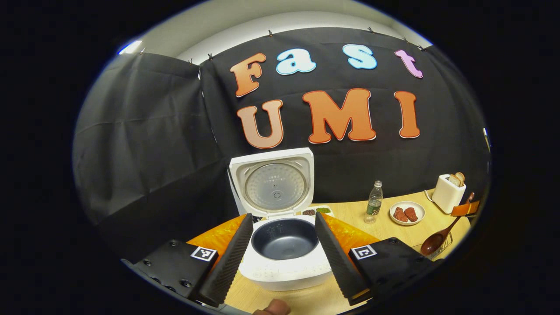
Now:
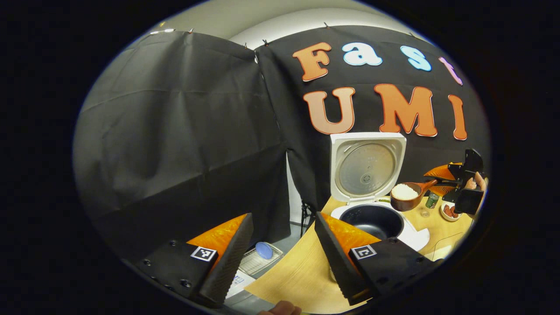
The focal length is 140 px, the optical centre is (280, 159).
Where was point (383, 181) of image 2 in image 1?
[299, 196]
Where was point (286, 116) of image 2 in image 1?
[222, 132]
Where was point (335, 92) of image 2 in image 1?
[264, 105]
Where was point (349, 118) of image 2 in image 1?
[278, 131]
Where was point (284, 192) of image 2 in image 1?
[231, 204]
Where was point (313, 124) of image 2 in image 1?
[247, 139]
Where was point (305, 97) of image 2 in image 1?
[238, 113]
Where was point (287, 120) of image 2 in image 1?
[223, 137]
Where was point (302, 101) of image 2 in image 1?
[236, 117]
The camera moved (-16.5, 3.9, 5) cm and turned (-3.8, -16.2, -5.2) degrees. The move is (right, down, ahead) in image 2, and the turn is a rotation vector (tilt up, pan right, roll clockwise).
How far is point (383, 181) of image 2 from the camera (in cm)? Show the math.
In image 1: (299, 196)
Lens distortion: too large to triangulate
Depth by eye ≈ 35.7 cm
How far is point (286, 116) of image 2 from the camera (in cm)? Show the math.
In image 1: (222, 132)
Lens distortion: too large to triangulate
Depth by eye ≈ 96.6 cm
